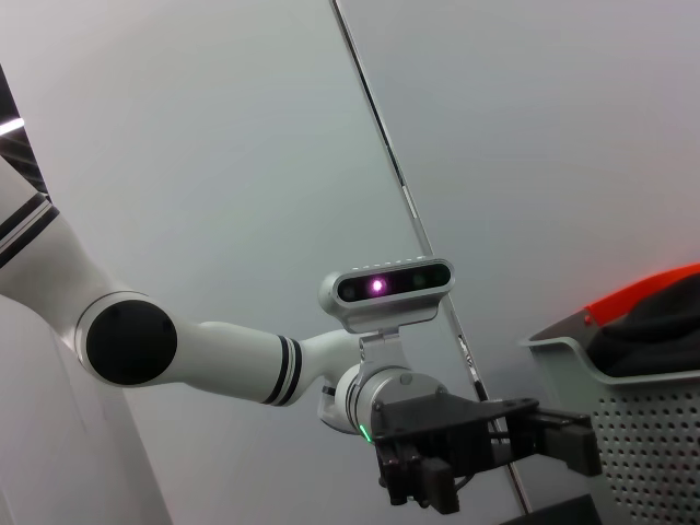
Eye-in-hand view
- The box at (x=645, y=439) — depth? A rough figure will do. Answer in a sentence.
- The range from the camera to the box at (x=645, y=439) is 21 inches.
- The surface at (x=555, y=505) — depth? A rough figure will do. Answer in a sentence.
- The range from the camera to the surface at (x=555, y=505) is 27 inches.
- The surface at (x=120, y=214) — depth? A rough figure will do. Answer in a sentence.
- The range from the camera to the surface at (x=120, y=214) is 29 inches.
